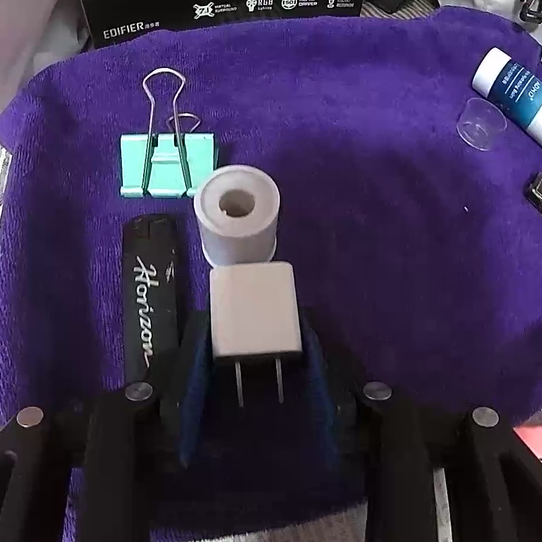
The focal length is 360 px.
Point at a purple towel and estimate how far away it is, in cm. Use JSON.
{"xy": [415, 242], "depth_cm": 14.6}
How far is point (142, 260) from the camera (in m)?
0.128
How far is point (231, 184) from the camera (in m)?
0.123
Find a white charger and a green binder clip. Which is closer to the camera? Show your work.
White charger: pixel (254, 309), depth ~ 10.6 cm
Green binder clip: pixel (172, 165), depth ~ 14.8 cm
Comparison: 10.6 < 14.8
Closer: white charger
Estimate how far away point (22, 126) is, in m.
0.138
